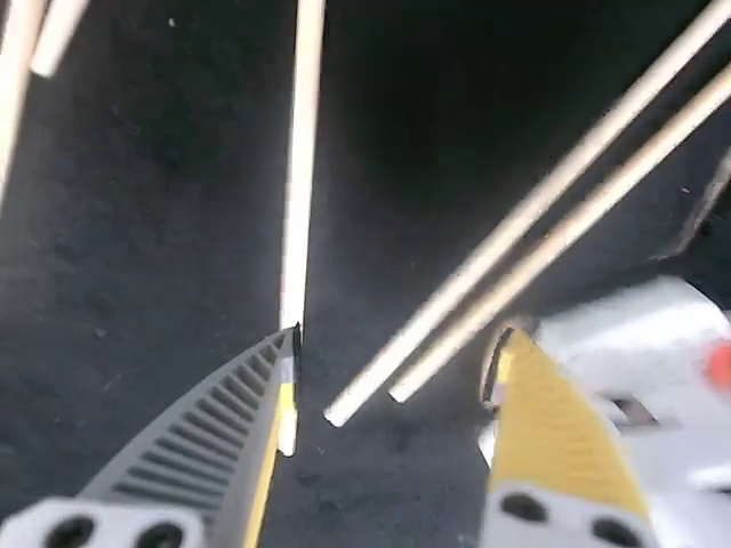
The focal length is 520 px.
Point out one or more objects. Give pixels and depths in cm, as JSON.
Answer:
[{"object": "single chopstick", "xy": [303, 172], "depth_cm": 14.8}]

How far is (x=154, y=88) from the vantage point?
0.431ft

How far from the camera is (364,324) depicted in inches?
7.00

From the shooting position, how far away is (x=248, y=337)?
0.175 m

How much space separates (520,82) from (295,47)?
6.2 centimetres

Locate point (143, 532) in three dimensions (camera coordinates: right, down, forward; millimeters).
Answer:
(-27, 35, 68)

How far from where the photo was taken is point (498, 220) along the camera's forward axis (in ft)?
0.542

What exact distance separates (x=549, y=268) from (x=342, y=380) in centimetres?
8.3

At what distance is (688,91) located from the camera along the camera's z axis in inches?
6.01

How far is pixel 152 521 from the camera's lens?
70mm

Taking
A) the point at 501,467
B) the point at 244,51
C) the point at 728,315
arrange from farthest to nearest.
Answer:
the point at 728,315 > the point at 244,51 > the point at 501,467

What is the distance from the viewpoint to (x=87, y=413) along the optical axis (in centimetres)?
17.9

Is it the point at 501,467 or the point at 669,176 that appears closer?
the point at 501,467

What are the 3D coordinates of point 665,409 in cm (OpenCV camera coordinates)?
(11.8, 5.4, 19.7)

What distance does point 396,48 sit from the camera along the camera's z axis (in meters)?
0.135

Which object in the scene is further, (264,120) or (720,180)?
(720,180)

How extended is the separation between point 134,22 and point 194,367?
0.107 m

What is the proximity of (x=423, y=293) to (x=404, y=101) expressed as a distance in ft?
0.211
